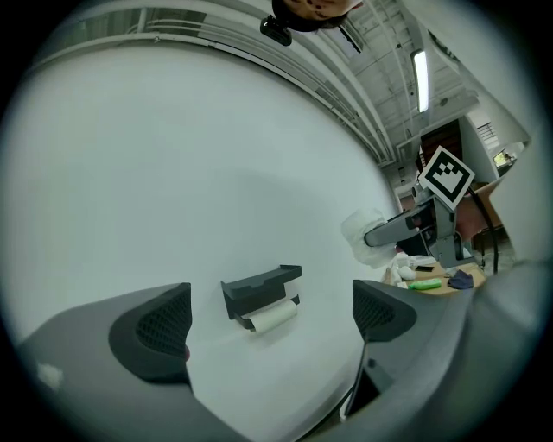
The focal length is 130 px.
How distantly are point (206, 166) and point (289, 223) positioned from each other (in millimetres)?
300

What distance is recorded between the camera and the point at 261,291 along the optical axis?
0.212 metres

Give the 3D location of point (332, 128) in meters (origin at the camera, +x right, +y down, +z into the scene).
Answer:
(0.574, -0.940, 1.121)

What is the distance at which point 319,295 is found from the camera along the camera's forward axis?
41.2 cm

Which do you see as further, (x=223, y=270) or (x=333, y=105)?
(x=333, y=105)

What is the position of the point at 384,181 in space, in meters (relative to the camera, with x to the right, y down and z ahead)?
(2.495, -0.872, 2.455)

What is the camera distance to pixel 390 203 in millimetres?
2255

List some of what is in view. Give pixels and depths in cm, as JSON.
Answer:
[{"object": "holder", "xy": [258, 290], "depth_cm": 21.0}]

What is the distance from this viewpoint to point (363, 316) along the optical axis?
0.081m

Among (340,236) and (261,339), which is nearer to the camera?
(261,339)

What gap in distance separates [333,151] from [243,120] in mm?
741

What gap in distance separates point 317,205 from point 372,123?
2.150 meters

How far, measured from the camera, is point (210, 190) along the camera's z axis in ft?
0.981

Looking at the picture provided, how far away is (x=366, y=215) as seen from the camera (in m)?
0.189

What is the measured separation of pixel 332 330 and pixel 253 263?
445 mm

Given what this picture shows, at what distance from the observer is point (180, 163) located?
267 millimetres

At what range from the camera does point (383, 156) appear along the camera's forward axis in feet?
8.105

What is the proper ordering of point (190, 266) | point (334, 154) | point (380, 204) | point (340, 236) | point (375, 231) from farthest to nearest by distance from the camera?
point (380, 204)
point (334, 154)
point (340, 236)
point (190, 266)
point (375, 231)
